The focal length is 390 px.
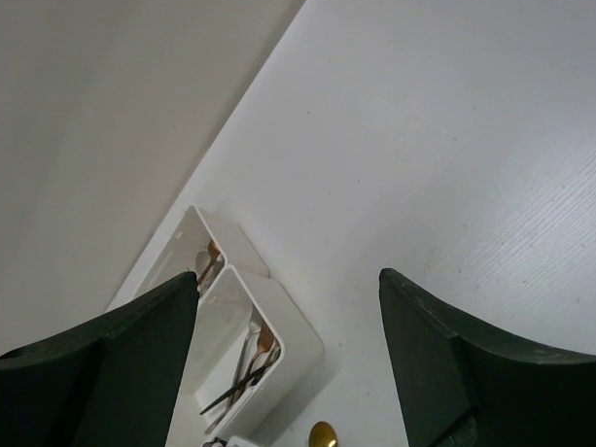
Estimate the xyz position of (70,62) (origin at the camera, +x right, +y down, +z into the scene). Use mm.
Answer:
(-318, -225, 536)

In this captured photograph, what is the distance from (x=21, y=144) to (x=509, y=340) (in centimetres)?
68.3

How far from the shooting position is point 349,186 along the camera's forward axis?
1.629 ft

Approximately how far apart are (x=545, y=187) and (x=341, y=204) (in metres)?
0.23

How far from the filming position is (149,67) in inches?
23.35

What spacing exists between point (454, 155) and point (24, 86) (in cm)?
56.8

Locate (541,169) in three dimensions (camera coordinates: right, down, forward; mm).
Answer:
(228, -51, 355)

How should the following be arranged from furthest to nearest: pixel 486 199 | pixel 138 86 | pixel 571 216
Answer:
pixel 138 86
pixel 486 199
pixel 571 216

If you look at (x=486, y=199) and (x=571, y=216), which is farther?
(x=486, y=199)

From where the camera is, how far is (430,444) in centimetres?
9.0

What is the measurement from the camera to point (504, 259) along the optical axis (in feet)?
1.18

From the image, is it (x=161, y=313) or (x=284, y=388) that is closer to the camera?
(x=161, y=313)

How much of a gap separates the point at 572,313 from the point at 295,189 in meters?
0.36

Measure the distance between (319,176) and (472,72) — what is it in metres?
0.22

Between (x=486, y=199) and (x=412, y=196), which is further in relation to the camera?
(x=412, y=196)

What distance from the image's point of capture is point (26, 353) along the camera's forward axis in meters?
0.07

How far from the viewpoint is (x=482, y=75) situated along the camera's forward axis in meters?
0.41

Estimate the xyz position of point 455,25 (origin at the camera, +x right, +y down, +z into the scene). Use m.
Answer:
(0.184, -0.232, 0.447)

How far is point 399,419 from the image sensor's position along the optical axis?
390 millimetres

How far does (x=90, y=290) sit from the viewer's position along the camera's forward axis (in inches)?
32.00

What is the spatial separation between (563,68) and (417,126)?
0.15m

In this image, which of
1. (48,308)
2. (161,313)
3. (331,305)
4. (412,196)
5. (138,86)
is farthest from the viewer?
(48,308)

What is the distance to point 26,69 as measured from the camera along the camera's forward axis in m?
0.52
